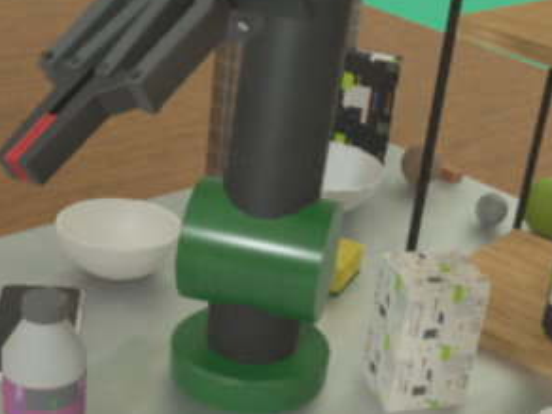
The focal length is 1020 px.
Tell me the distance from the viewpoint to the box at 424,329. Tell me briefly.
Close to 866 millimeters.
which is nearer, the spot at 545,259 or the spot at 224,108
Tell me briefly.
Going with the spot at 545,259.
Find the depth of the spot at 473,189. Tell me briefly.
Estimated at 1413 millimeters.
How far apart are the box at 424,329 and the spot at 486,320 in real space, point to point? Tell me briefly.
189 millimeters or so.
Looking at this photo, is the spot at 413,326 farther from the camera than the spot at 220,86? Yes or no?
no
